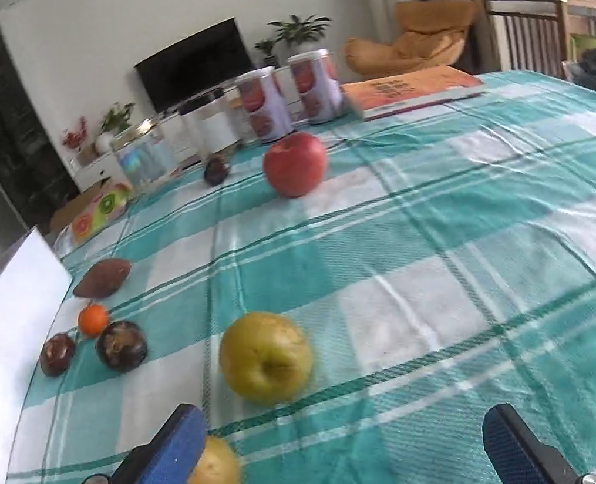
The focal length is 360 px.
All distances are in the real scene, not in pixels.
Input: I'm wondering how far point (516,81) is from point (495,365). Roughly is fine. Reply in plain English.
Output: I get 59 centimetres.
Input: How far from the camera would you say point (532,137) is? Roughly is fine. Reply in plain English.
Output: Somewhere near 33 centimetres.
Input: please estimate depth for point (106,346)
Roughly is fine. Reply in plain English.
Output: Maybe 25 centimetres.
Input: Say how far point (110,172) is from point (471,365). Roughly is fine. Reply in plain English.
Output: Roughly 321 centimetres.
